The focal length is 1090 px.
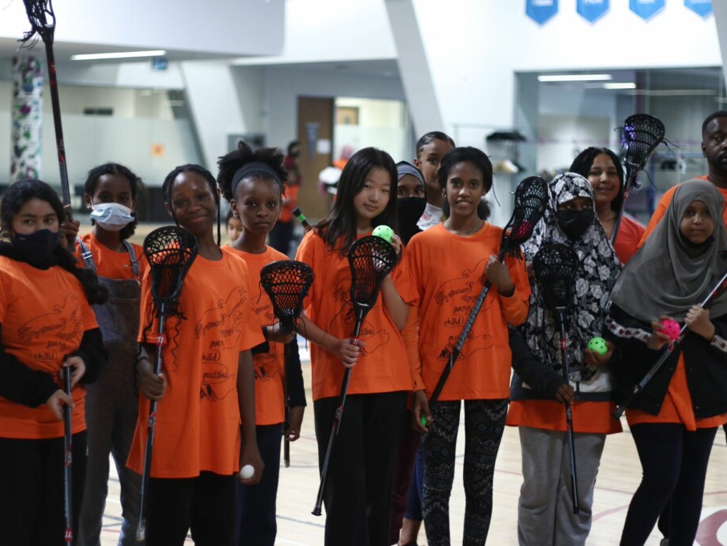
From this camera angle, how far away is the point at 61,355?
3172 millimetres

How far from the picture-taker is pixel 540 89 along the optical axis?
15.2 meters

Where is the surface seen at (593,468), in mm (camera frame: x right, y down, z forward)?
(808, 686, 3831)

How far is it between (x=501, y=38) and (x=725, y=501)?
1073 cm

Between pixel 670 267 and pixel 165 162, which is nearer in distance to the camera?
pixel 670 267

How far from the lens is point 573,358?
381 centimetres

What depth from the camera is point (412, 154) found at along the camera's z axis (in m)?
19.9

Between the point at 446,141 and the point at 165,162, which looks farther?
the point at 165,162

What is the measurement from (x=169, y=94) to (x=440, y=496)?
15.4m

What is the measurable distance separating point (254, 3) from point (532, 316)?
10931 mm

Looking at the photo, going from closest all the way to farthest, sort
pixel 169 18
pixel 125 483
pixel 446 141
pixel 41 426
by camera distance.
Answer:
pixel 41 426 < pixel 125 483 < pixel 446 141 < pixel 169 18

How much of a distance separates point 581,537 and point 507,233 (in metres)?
1.09

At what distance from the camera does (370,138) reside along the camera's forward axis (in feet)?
68.2

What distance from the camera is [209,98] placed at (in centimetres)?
1868

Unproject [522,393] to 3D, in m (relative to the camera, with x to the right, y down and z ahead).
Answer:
(0.56, 0.42, 3.85)

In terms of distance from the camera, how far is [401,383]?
3615 mm

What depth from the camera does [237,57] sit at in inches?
571

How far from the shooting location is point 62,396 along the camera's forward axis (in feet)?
10.0

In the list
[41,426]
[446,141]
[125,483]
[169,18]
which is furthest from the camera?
[169,18]

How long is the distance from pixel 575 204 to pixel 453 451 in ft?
3.17

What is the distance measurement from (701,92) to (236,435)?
11639 mm

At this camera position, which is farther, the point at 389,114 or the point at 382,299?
the point at 389,114

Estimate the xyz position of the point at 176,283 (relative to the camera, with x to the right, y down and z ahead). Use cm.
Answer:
(-53, 3, 312)
